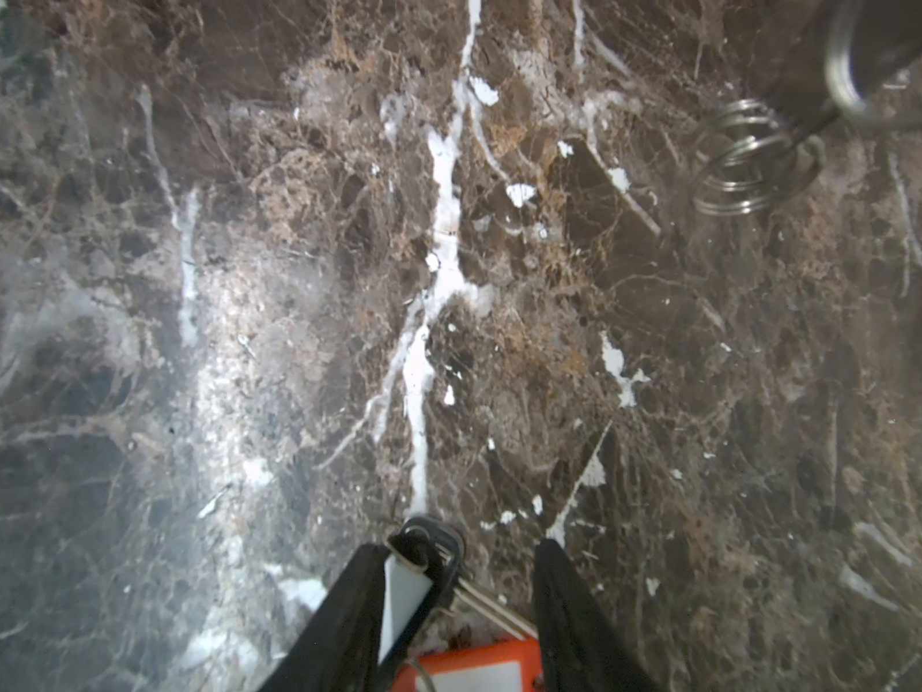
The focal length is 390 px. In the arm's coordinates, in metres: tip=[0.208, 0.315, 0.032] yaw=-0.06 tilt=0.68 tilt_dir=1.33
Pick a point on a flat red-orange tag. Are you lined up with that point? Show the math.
Flat red-orange tag: pixel (473, 666)
Where the gripper would land if lowered straight down: (441, 537)
Error right in the picture ~ 0.009 m
Error up in the picture ~ -0.032 m
Picture right, in the arm's axes = (cos(yaw), sin(yaw)) = (cos(-0.06), sin(-0.06)) = (0.998, -0.060)
Picture up, in the arm's axes = (-sin(yaw), cos(yaw)) = (0.060, 0.998)
Move = error right * picture right + error up * picture up = 0.009 * (0.998, -0.060) + (-0.032) * (0.060, 0.998) = (0.007, -0.032) m
New position = tip + move = (0.208, 0.315) + (0.007, -0.032) = (0.215, 0.283) m
Length of the move = sqrt(0.007**2 + (-0.032)**2) = 0.033 m
Lined up (within 0.02 m)? 0.033 >= 0.02, so no
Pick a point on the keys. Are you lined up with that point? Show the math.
Keys: pixel (484, 599)
Where the gripper would land if lowered straight down: (441, 537)
Error right in the picture ~ 0.013 m
Error up in the picture ~ -0.016 m
Picture right, in the arm's axes = (cos(yaw), sin(yaw)) = (cos(-0.06), sin(-0.06)) = (0.998, -0.060)
Picture up, in the arm's axes = (-sin(yaw), cos(yaw)) = (0.060, 0.998)
Move = error right * picture right + error up * picture up = 0.013 * (0.998, -0.060) + (-0.016) * (0.060, 0.998) = (0.012, -0.017) m
New position = tip + move = (0.208, 0.315) + (0.012, -0.017) = (0.220, 0.298) m
Length of the move = sqrt(0.012**2 + (-0.017)**2) = 0.021 m
Lined up (within 0.02 m)? 0.021 >= 0.02, so no
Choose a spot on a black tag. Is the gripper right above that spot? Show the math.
Black tag: pixel (404, 589)
Where the gripper would land if lowered straight down: (441, 537)
Error right in the picture ~ -0.010 m
Error up in the picture ~ -0.013 m
Picture right, in the arm's axes = (cos(yaw), sin(yaw)) = (cos(-0.06), sin(-0.06)) = (0.998, -0.060)
Picture up, in the arm's axes = (-sin(yaw), cos(yaw)) = (0.060, 0.998)
Move = error right * picture right + error up * picture up = -0.010 * (0.998, -0.060) + (-0.013) * (0.060, 0.998) = (-0.011, -0.012) m
New position = tip + move = (0.208, 0.315) + (-0.011, -0.012) = (0.197, 0.303) m
Length of the move = sqrt((-0.011)**2 + (-0.012)**2) = 0.016 m
Lined up (within 0.02 m)? 0.016 < 0.02, so yes
